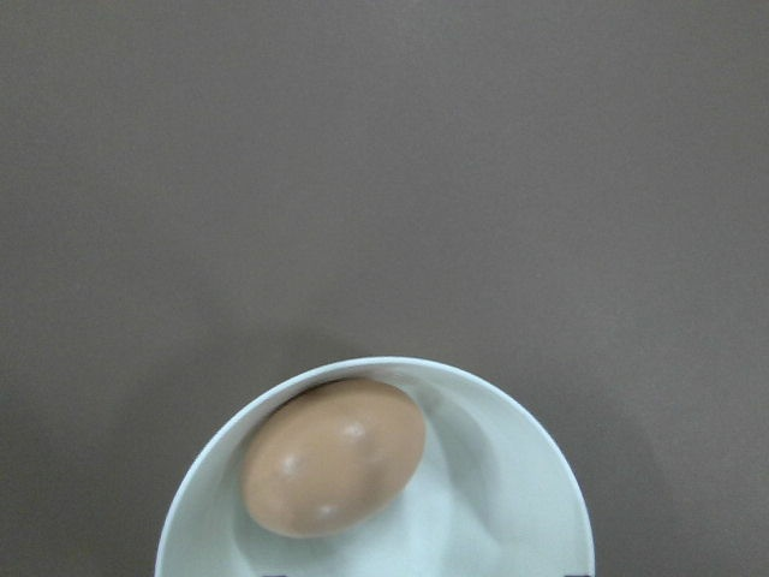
Using a camera-centered coordinate system with x right, y down, z forward, where is the egg, in cm? -> (-1.3, 4.3, 15.2)
